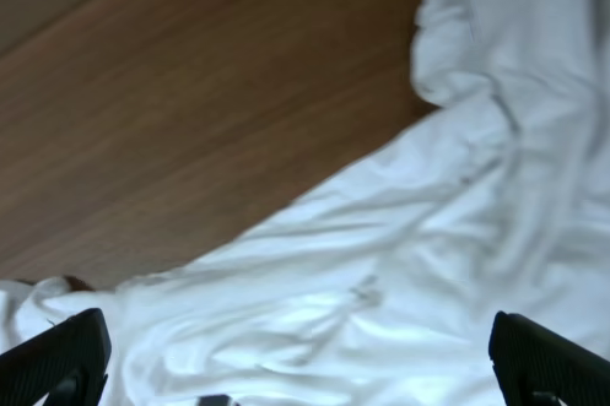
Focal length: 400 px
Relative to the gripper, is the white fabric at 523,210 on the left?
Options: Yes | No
No
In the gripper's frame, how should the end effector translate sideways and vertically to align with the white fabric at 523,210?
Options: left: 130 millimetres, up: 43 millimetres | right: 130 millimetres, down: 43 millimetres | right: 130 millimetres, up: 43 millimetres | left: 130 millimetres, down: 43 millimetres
right: 130 millimetres, down: 43 millimetres
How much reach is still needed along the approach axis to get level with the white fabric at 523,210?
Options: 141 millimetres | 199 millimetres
141 millimetres
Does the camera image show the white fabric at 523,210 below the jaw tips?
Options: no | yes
no
